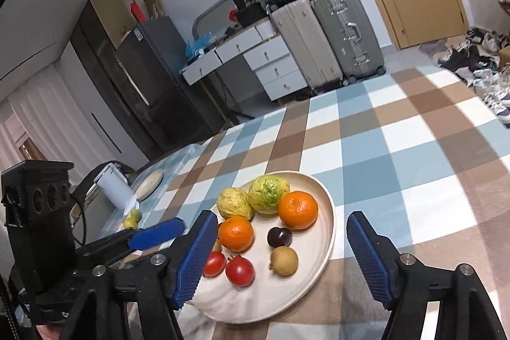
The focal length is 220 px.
the orange near (298, 210) to the woven checked cloth near (434, 184) dist: 14.6 cm
width of the orange near (298, 210): 4.2 cm
